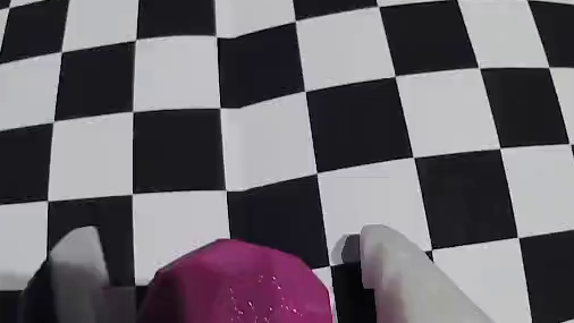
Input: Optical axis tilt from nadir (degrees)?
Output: 25 deg
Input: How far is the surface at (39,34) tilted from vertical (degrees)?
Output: 90 deg
